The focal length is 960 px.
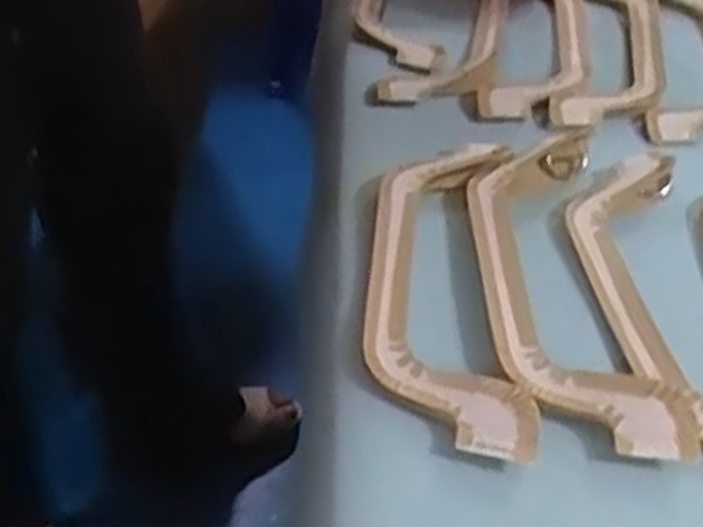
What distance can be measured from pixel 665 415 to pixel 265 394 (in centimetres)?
95.1

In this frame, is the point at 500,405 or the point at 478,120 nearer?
the point at 500,405

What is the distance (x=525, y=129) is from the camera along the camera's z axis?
0.69 m

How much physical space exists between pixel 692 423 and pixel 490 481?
97mm

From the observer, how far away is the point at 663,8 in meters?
0.80

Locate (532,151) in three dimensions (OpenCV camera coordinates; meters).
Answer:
(0.117, -0.073, 0.624)

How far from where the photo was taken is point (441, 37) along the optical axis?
30.11 inches

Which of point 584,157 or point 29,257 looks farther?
point 29,257

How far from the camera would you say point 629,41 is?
30.16 inches

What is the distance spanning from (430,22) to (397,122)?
138mm

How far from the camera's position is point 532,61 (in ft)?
2.38

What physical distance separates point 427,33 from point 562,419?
404 mm

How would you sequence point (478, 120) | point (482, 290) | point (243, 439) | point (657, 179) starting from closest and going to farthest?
point (482, 290)
point (657, 179)
point (478, 120)
point (243, 439)

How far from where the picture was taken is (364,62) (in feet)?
2.42

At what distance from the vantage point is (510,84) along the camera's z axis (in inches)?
27.72

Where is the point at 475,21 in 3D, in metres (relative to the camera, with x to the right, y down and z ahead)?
(0.102, -0.200, 0.791)

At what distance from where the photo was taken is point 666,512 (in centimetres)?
44.5

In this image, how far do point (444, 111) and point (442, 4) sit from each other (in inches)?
6.54

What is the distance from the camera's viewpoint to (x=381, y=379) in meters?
0.47

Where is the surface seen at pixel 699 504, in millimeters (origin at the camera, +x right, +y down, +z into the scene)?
(160, 111, 444)

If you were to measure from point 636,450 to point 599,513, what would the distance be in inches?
1.35

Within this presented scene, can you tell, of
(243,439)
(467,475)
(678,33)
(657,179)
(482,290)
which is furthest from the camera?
(243,439)

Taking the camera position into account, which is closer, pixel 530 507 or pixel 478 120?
pixel 530 507
